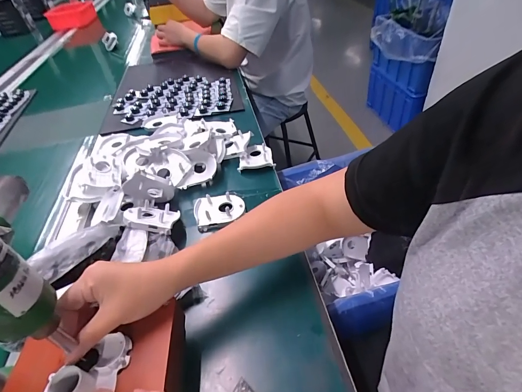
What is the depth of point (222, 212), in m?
0.50
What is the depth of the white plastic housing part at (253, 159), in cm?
61.2
